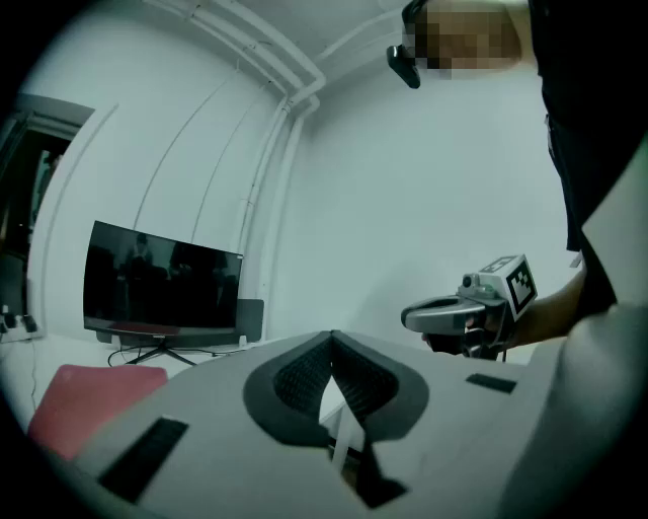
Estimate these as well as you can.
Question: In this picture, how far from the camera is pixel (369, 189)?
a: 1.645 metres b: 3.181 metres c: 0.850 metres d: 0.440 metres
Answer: c

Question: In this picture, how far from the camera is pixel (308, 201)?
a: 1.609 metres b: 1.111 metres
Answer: b

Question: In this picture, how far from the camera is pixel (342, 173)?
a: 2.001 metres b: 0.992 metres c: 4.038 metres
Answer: b

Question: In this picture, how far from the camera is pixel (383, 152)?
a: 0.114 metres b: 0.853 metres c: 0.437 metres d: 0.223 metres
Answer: b

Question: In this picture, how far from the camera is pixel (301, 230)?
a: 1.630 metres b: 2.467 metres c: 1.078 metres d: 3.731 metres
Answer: c

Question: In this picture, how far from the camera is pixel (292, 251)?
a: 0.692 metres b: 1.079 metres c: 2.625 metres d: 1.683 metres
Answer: b

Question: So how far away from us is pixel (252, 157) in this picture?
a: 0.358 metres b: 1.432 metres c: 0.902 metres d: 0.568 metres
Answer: c

